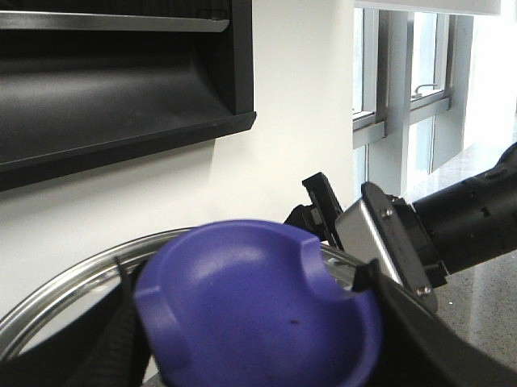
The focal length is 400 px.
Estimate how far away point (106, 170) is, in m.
0.437
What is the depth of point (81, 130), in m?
0.361
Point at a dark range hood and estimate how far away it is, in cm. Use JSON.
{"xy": [108, 82], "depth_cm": 40.2}
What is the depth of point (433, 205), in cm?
28.5
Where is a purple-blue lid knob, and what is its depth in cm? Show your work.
Pixel: (243, 308)
Edge pixels: (136, 303), (376, 303)
Apparent span = 376 - 136 = 240 px
Actual span: about 5.4 cm
Depth = focal length * actual span / apparent span = 400 * 5.4 / 240 = 9.0 cm
